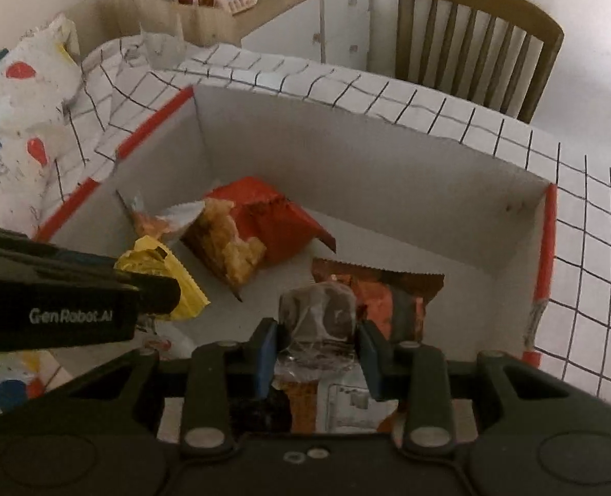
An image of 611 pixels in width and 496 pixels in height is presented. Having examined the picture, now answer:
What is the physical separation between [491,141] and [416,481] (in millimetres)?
391

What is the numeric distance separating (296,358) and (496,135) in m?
0.356

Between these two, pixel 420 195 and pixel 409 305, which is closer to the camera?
pixel 409 305

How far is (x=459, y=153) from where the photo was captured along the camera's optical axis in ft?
0.691

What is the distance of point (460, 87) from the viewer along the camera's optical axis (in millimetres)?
910

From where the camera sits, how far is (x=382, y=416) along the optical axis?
161 millimetres

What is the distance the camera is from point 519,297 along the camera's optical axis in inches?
7.15

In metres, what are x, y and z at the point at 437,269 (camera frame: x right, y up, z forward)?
(0.098, -0.016, 0.274)

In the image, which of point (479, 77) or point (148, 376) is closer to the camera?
point (148, 376)

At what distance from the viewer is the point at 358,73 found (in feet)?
1.439

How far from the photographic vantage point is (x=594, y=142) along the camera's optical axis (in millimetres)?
825

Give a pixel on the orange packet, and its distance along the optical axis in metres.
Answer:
(399, 295), 0.201 metres

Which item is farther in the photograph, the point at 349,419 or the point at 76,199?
the point at 76,199

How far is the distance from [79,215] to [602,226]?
0.438 m

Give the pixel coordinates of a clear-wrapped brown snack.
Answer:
(320, 310)

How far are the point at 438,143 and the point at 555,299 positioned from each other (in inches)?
6.38

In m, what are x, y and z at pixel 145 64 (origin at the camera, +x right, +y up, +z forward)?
(-0.230, 0.257, 0.464)

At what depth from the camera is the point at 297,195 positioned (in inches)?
11.93

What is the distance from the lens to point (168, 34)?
0.473m
